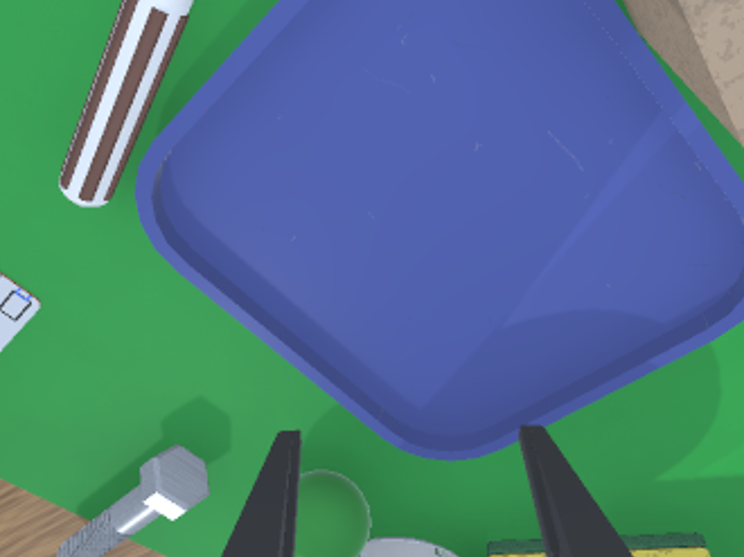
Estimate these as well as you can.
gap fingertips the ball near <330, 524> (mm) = 114
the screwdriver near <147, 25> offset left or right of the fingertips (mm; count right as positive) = -62
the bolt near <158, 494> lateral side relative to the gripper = left
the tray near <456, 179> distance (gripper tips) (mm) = 80
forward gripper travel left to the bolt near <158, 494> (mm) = 54
